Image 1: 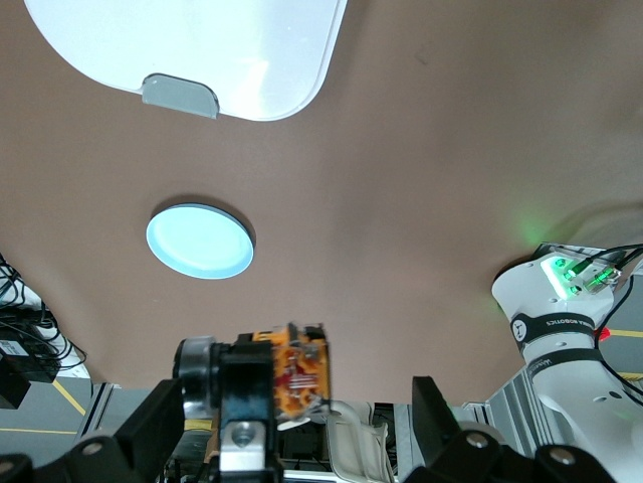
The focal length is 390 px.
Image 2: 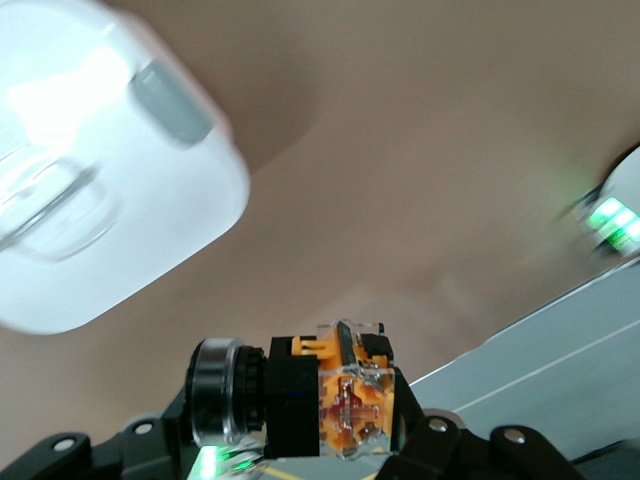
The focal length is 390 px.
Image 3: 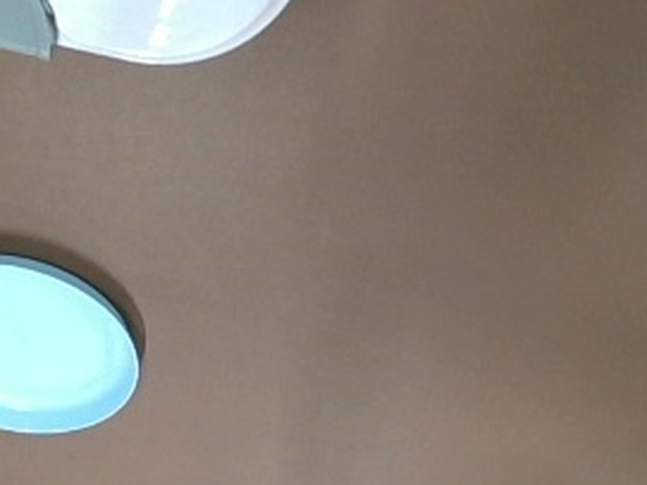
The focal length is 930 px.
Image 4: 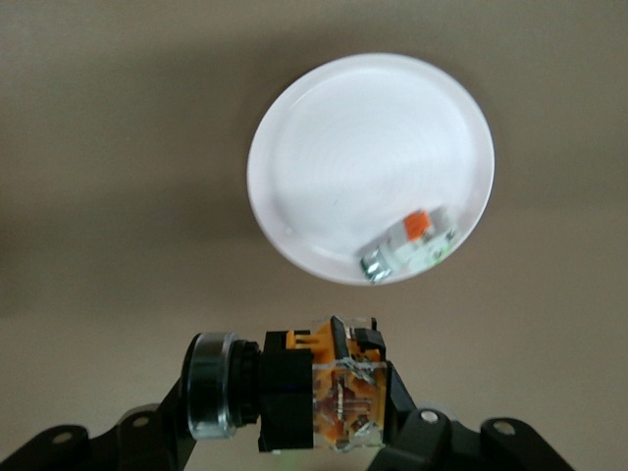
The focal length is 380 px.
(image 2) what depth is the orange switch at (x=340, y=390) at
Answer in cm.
12 cm.

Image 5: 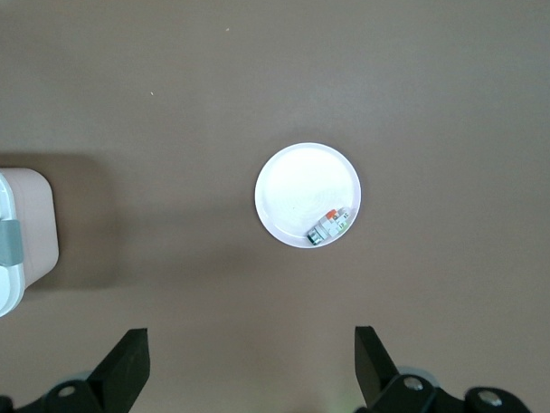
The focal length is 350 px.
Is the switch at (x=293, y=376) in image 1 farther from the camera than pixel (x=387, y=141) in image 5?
No.

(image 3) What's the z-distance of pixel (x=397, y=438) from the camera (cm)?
77 cm.

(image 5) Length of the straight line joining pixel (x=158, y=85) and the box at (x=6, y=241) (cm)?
33 cm.

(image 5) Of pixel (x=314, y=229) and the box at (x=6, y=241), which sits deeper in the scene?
Pixel (x=314, y=229).

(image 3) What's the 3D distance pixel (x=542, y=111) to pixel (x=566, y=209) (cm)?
8 cm.

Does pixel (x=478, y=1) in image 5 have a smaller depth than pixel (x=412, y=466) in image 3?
Yes.

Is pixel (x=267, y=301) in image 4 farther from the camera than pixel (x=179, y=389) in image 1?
Yes.

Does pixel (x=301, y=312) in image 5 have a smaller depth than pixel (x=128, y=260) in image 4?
No.

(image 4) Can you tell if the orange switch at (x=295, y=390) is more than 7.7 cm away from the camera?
Yes.

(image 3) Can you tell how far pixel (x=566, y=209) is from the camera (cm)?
61 cm.

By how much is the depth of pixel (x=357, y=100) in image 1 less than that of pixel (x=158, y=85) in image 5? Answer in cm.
9 cm.

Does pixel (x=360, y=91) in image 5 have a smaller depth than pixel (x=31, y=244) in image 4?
No.

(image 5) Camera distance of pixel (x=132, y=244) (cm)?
64 cm.

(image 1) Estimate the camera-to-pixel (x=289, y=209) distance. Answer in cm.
64 cm.

